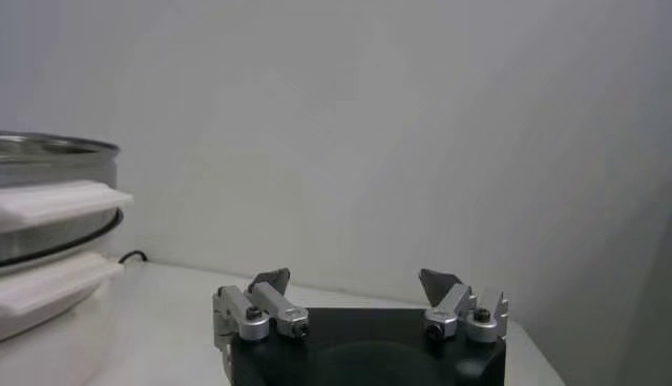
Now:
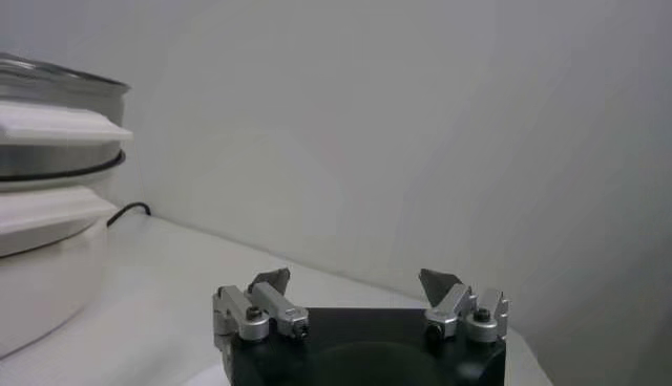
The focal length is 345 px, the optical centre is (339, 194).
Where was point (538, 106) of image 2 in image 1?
[500, 110]
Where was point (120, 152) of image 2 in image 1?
[117, 211]
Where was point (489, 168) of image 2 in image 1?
[465, 172]
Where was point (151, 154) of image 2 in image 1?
[141, 202]
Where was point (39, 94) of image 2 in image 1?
[41, 176]
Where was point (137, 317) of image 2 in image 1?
[152, 366]
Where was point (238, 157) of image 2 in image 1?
[227, 194]
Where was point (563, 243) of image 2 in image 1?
[543, 232]
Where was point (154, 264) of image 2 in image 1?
[160, 311]
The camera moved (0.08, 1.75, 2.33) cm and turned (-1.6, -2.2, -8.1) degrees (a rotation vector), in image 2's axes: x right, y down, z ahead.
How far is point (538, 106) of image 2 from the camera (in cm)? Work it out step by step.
Same point in image 1: (500, 110)
Lens distortion: small
Corrected for the turn = (500, 110) rotated by (1.6, 2.2, 8.1) degrees = (529, 123)
Parallax in y = 123 − 106 = 17 px
Pixels from centre = 123 − 194 = -71 px
Depth = (focal length × move down − pixels from centre × move ahead) / parallax = (345 × 1.75 − (-71) × 2.33) / 17 = (603.75 − (-165.43)) / 17 = 769.18 / 17 = 45.2 cm
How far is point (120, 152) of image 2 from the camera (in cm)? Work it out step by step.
Same point in image 1: (117, 211)
Lens distortion: small
Corrected for the turn = (117, 211) rotated by (1.6, 2.2, 8.1) degrees = (136, 171)
Parallax in y = 171 − 152 = 19 px
Pixels from centre = 171 − 194 = -23 px
Depth = (focal length × move down − pixels from centre × move ahead) / parallax = (345 × 1.75 − (-23) × 2.33) / 19 = (603.75 − (-53.59)) / 19 = 657.34 / 19 = 34.6 cm
